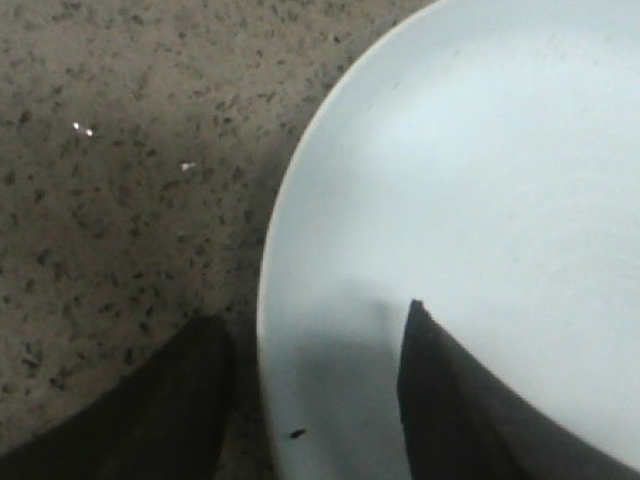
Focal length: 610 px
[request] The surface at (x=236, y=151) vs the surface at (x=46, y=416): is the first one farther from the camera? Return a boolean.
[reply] True
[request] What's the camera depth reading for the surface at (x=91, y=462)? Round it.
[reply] I'd estimate 7 cm.
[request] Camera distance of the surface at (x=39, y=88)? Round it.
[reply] I'd estimate 14 cm.
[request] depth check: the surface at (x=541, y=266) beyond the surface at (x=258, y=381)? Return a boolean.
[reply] True
